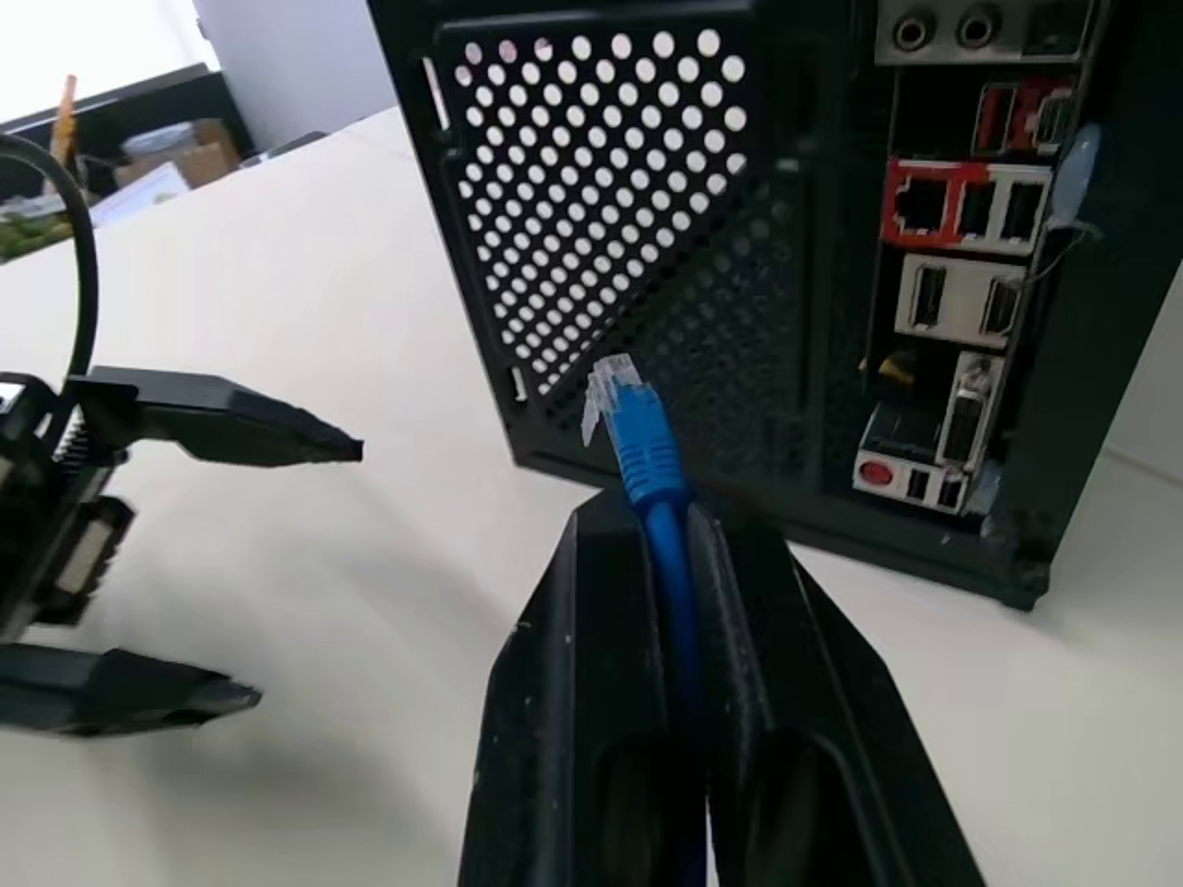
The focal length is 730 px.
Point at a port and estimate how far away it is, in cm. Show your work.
Location: (930, 278)
Edges: (924, 328), (932, 267)
Size in pixels = √((932 − 924)² + (328 − 267)²) = 62 px
Real size ≈ 1.5 cm
Depth = focal length × real size ÷ size in pixels = 730 × 1.5 ÷ 62 = 17.7 cm
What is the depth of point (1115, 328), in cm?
15.4
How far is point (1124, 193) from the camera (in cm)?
13.7
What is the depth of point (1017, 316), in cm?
16.2
